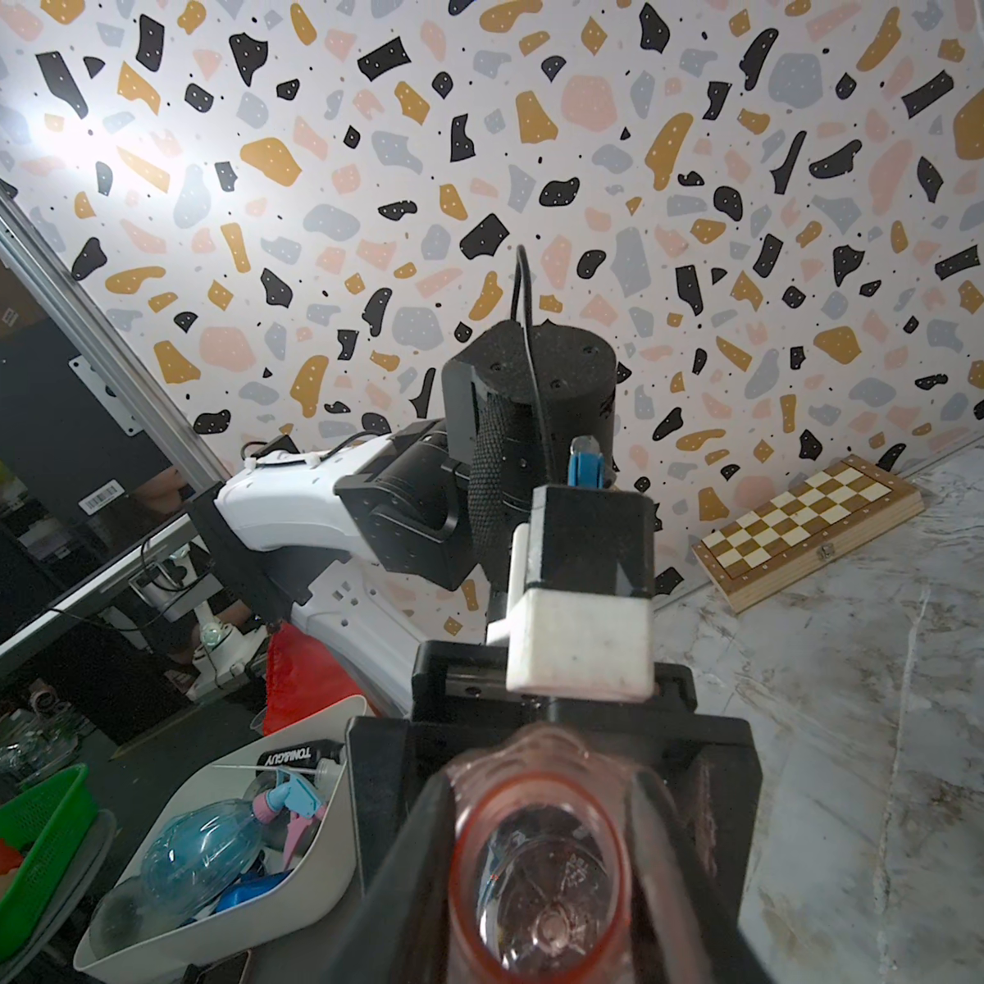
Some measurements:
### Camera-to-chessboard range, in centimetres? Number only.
66.2

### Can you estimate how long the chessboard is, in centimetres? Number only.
24.1

